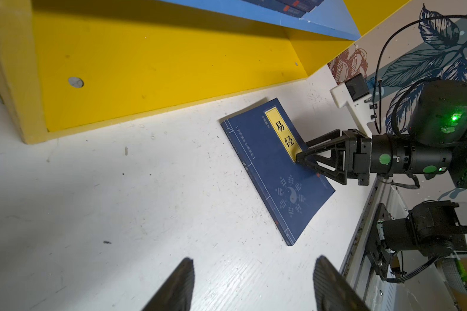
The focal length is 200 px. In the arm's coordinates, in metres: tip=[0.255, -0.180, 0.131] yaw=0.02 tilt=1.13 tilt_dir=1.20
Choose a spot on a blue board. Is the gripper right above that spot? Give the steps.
Blue board: at (328, 20)
Where the gripper would land: (164, 271)
Error right in the image ≈ 0.111 m
Error up in the image ≈ 0.275 m
Image right, in the arm's axes = (cos(yaw), sin(yaw)) = (cos(0.02), sin(0.02)) = (1.000, 0.020)
Image up, in the arm's axes = (-sin(yaw), cos(yaw)) = (-0.020, 1.000)
Move = error right × image right + error up × image up = 0.111 × (1.000, 0.020) + 0.275 × (-0.020, 1.000) = (0.105, 0.277) m
Target = tip + move = (0.255, -0.180) + (0.105, 0.277) = (0.360, 0.097) m
Length of the move = √(0.105² + 0.277²) = 0.296 m
Lined up (within 0.02 m)? 0.296 ≥ 0.02, so no
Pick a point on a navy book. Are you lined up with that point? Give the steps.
Navy book: at (267, 142)
Where the gripper would land: (164, 271)
Error right in the image ≈ 0.117 m
Error up in the image ≈ 0.163 m
Image right, in the arm's axes = (cos(yaw), sin(yaw)) = (cos(0.02), sin(0.02)) = (1.000, 0.020)
Image up, in the arm's axes = (-sin(yaw), cos(yaw)) = (-0.020, 1.000)
Move = error right × image right + error up × image up = 0.117 × (1.000, 0.020) + 0.163 × (-0.020, 1.000) = (0.114, 0.165) m
Target = tip + move = (0.255, -0.180) + (0.114, 0.165) = (0.369, -0.015) m
Length of the move = √(0.114² + 0.165²) = 0.201 m
Lined up (within 0.02 m)? 0.201 ≥ 0.02, so no
